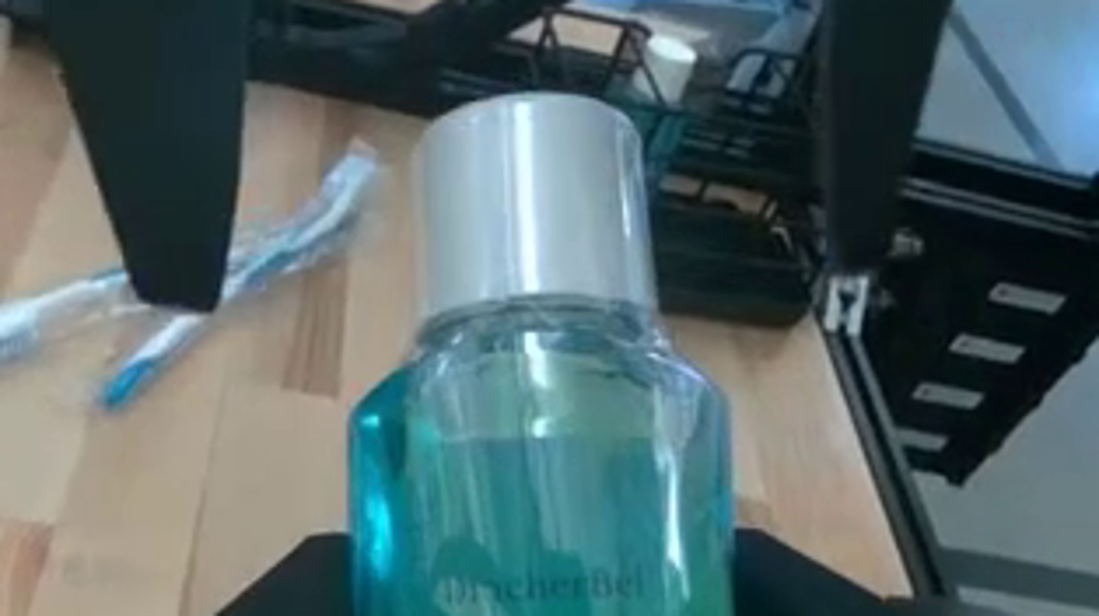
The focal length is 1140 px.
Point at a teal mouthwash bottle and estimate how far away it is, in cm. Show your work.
Pixel: (537, 579)
Edges: (353, 552), (728, 542)
Size in pixels = √((728 - 353)² + (552 - 542)²) = 375 px
True size ≈ 3.2 cm
Distance from the camera = focal length · true size / size in pixels = 1140 · 3.2 / 375 = 9.7 cm
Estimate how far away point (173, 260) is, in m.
0.106
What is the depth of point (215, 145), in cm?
11.3
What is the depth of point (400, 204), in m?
0.539
